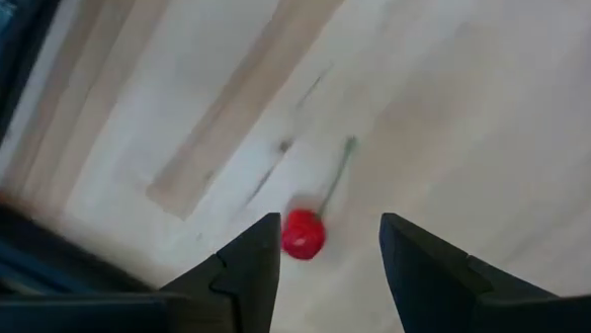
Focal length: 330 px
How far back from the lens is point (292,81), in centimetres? Maybe 14.5 centimetres.
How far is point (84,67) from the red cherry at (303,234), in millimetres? Roughly 123 millimetres.
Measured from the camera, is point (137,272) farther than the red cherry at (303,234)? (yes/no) Yes
